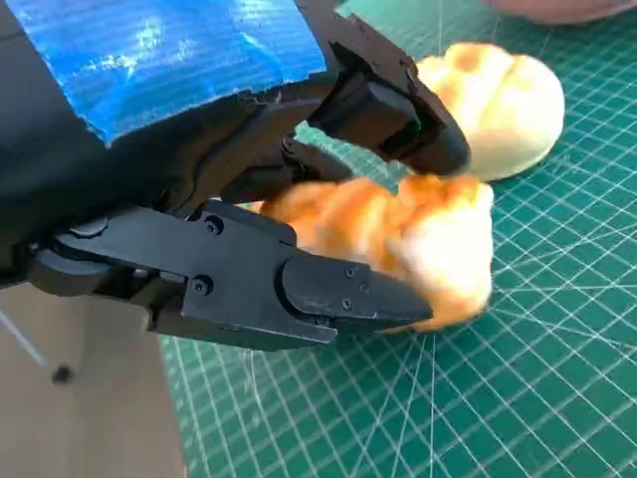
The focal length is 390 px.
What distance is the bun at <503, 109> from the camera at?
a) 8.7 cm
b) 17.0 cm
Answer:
b
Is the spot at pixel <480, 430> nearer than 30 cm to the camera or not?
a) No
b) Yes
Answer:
b
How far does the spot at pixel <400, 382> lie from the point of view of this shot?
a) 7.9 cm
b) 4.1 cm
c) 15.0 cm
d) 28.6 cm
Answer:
c
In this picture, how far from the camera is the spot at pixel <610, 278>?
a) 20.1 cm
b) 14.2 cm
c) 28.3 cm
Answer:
b
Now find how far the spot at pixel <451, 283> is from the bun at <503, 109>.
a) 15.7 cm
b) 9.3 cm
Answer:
b
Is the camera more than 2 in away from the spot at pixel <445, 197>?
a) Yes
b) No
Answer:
a
